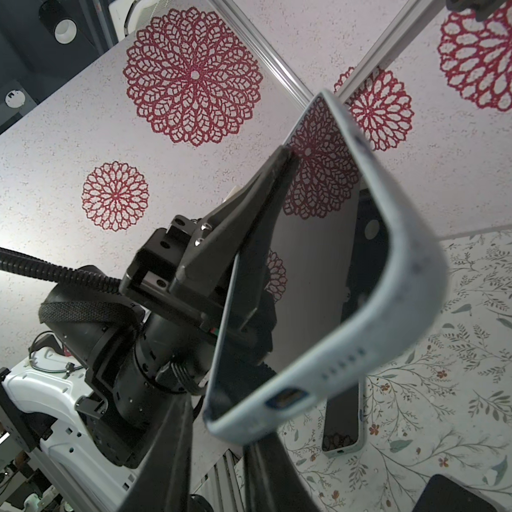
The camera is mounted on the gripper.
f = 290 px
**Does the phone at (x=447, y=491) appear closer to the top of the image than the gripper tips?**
No.

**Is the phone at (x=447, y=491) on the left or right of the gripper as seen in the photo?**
right

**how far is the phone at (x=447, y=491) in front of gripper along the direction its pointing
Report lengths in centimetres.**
Looks like 9.7 centimetres.

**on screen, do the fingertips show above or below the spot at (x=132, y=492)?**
The fingertips appear above the spot at (x=132, y=492) in the picture.

